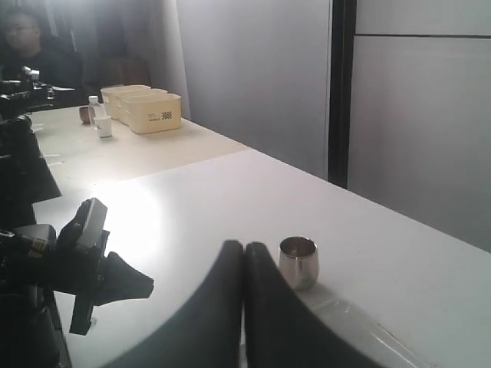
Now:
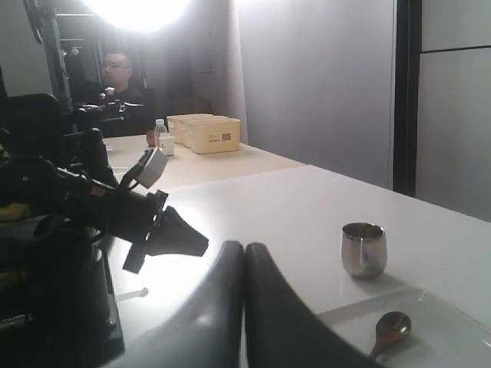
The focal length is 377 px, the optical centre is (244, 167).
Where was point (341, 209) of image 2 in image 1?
[281, 206]
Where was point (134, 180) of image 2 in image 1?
[74, 244]
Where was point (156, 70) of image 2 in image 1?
[84, 31]
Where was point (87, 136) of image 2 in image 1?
[13, 127]
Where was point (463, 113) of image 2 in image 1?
[392, 98]
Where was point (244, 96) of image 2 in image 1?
[183, 63]
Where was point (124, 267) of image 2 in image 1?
[71, 331]
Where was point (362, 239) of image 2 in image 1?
[297, 257]
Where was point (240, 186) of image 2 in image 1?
[183, 179]
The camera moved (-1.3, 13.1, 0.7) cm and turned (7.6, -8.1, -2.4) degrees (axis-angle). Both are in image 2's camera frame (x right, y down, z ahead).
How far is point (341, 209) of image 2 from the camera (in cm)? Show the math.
Match in image 1: (281, 206)
Lens distortion: small
Corrected for the turn = (281, 206) rotated by (-7.6, 8.1, 2.4) degrees = (335, 262)
Parallax in y = 262 − 209 = 53 px
Pixels from centre = 262 − 167 = 95 px
Depth = (focal length × move down − pixels from centre × move ahead) ÷ parallax = (377 × 13.1 − 95 × 0.7) ÷ 53 = (4938.7 − 66.5) ÷ 53 = 4872.2 ÷ 53 = 91.9 cm
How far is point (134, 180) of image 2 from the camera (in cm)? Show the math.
Match in image 1: (74, 244)
Lens distortion: small
Corrected for the turn = (74, 244) rotated by (-7.6, 8.1, 2.4) degrees = (126, 286)
Parallax in y = 286 − 180 = 106 px
Pixels from centre = 286 − 167 = 119 px
Depth = (focal length × move down − pixels from centre × move ahead) ÷ parallax = (377 × 13.1 − 119 × 0.7) ÷ 106 = (4938.7 − 83.3) ÷ 106 = 4855.4 ÷ 106 = 45.8 cm
